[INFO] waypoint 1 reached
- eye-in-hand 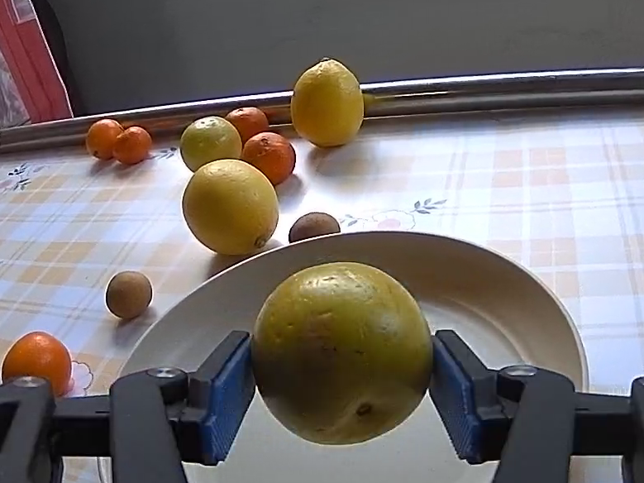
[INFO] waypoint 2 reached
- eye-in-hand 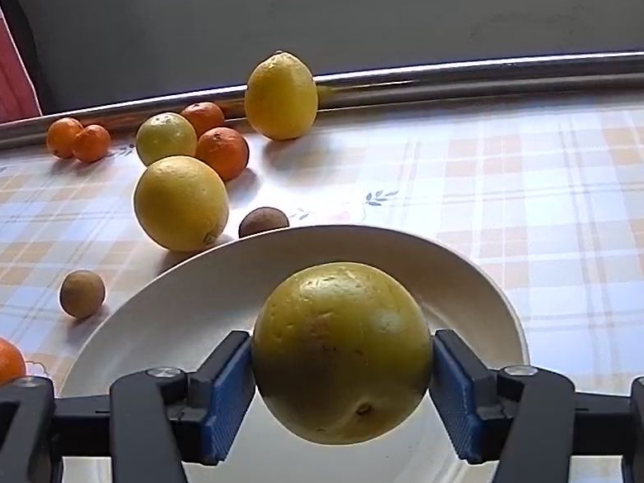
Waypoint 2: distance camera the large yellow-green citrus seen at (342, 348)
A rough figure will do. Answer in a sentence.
The estimated depth of the large yellow-green citrus seen at (342, 348) from the camera is 117 mm.
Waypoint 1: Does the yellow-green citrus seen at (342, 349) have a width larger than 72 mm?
no
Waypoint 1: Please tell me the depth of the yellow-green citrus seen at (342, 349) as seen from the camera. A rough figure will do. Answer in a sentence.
The camera sees the yellow-green citrus seen at (342, 349) at a depth of 116 mm.
